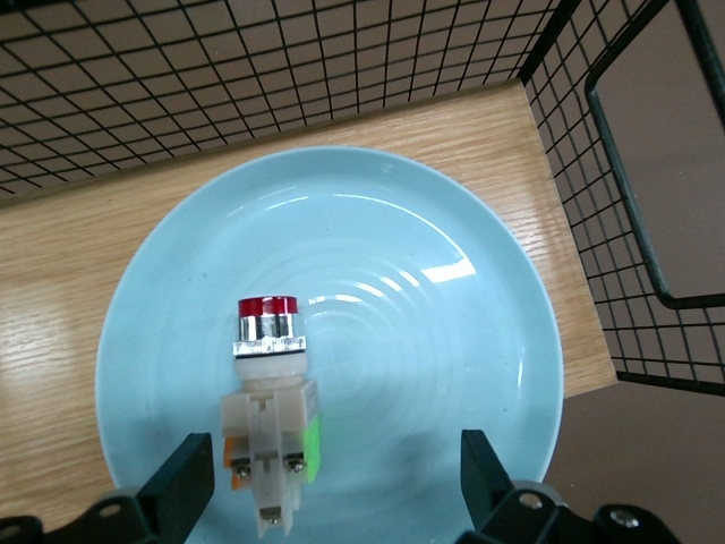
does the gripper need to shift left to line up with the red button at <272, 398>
yes
